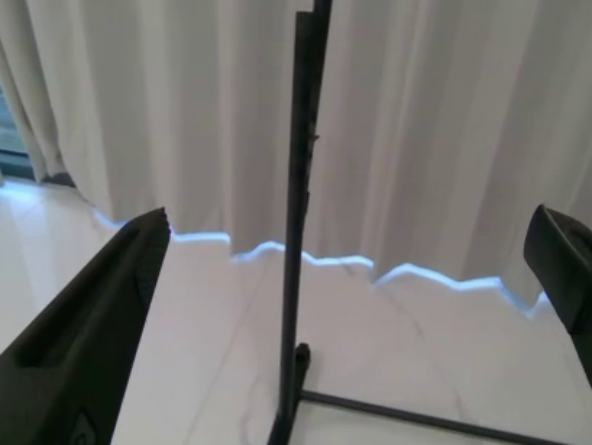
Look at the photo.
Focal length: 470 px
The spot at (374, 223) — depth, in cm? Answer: About 127.6 centimetres
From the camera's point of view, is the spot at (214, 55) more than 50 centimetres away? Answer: Yes
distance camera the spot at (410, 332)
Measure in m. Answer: About 1.156 metres
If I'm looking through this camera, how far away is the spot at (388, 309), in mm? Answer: About 1224 millimetres
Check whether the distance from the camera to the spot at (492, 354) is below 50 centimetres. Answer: No
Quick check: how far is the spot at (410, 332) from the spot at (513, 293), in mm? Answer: About 358 millimetres
